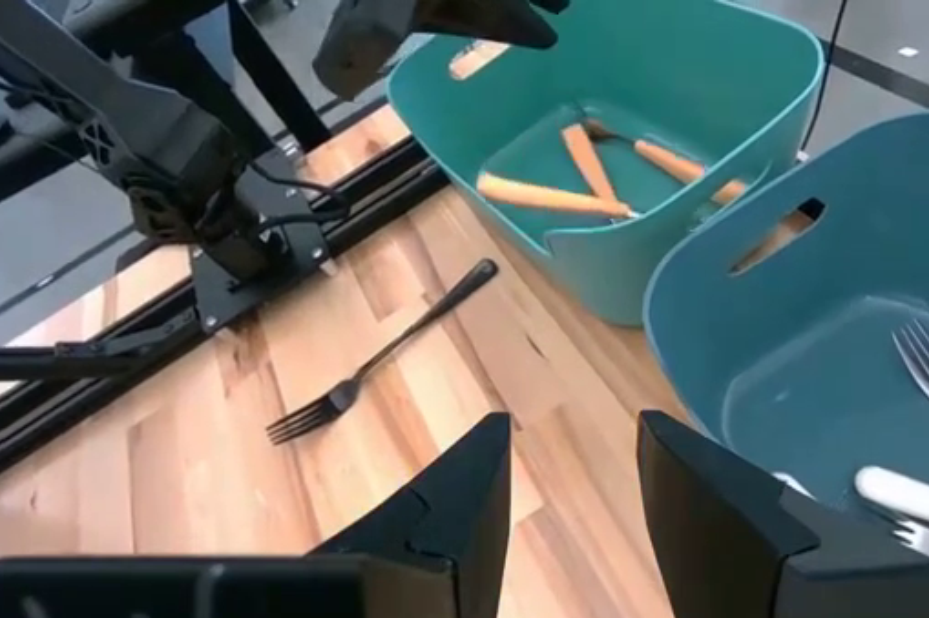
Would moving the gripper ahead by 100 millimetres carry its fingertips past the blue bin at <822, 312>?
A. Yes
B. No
B
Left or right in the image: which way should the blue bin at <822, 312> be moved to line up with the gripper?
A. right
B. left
B
